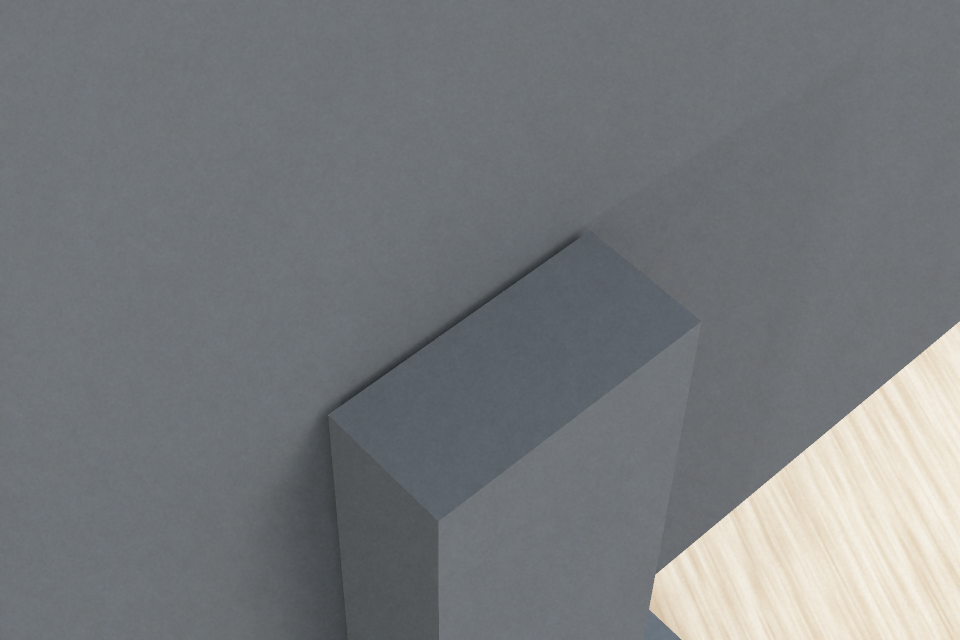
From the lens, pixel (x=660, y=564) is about 43.4cm away.
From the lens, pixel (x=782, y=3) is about 29.8cm away.
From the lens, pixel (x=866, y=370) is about 45.4cm away.
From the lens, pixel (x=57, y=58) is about 19.0cm away.
